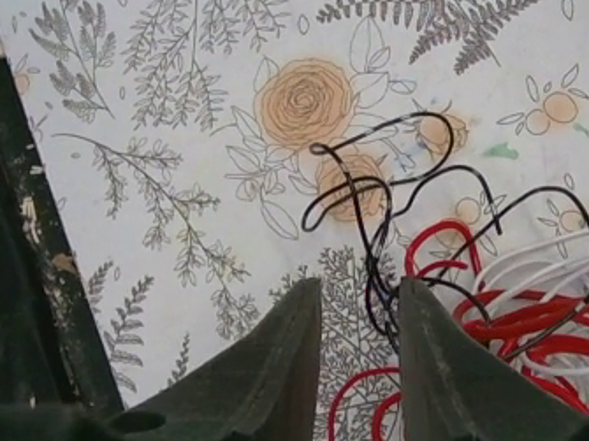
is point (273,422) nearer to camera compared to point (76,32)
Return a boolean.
true

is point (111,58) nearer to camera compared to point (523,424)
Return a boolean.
false

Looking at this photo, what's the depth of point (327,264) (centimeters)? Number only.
26

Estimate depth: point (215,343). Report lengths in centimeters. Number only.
26

